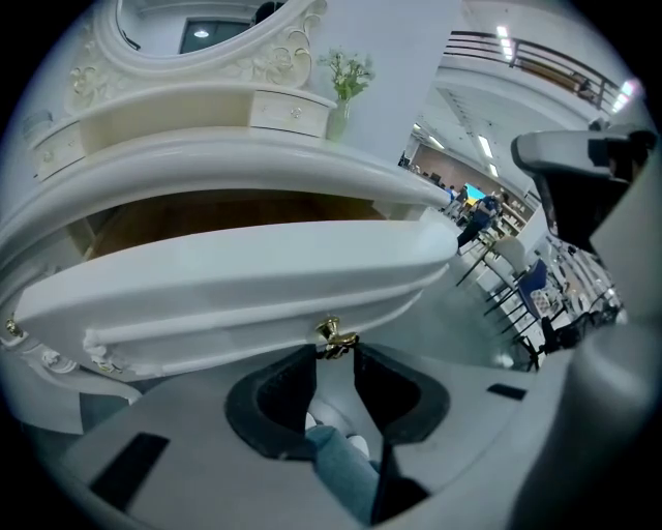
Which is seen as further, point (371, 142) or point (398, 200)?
point (371, 142)

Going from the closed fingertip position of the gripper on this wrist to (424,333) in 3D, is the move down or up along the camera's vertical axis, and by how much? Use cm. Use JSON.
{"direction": "down", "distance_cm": 43.8}

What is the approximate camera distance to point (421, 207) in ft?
0.774

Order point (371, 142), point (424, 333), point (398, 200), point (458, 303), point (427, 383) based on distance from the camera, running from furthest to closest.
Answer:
point (458, 303) → point (424, 333) → point (371, 142) → point (398, 200) → point (427, 383)

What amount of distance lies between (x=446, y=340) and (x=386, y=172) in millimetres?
1363

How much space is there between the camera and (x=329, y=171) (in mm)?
92

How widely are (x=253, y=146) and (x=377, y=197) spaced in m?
0.103

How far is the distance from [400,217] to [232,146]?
251 mm

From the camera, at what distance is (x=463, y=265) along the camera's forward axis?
2.080 metres

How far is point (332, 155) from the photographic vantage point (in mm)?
89

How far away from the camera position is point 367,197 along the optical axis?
0.411ft

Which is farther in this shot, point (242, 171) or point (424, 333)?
point (424, 333)

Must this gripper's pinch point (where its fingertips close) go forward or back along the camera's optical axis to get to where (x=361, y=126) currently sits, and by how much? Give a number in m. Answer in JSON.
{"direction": "forward", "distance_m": 0.335}

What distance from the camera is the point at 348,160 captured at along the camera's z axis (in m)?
0.095

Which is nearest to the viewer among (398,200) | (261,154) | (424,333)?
(261,154)

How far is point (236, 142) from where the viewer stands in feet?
0.204

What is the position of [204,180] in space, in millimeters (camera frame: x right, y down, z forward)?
(-71, -48, 66)

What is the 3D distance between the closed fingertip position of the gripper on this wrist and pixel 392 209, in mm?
212

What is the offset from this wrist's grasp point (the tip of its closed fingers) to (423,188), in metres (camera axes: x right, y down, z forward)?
(0.098, -0.143, 0.044)

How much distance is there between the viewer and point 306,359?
0.077m

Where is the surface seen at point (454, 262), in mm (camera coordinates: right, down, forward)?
(1902, -58, 2046)

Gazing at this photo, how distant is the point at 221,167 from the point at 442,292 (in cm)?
180.3

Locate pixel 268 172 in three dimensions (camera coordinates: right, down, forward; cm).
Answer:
(-3.7, -5.4, 7.9)

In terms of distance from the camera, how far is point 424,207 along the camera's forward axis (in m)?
0.240

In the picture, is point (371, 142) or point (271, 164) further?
point (371, 142)

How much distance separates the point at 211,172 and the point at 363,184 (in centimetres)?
10.0
